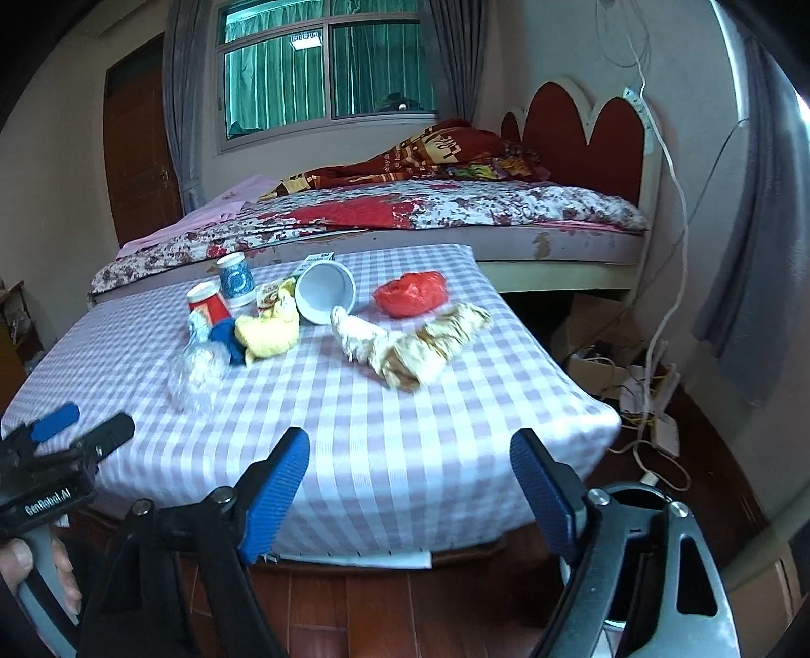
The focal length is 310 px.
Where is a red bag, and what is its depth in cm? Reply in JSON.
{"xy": [411, 300], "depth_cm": 37.3}
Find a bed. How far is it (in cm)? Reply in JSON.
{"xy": [430, 213], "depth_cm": 70.3}
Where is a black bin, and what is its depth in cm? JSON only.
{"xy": [633, 498], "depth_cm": 35.7}
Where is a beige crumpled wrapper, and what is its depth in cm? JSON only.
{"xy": [410, 341], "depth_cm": 30.4}
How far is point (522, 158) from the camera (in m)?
1.278
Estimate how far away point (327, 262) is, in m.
0.381
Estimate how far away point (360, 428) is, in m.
0.257
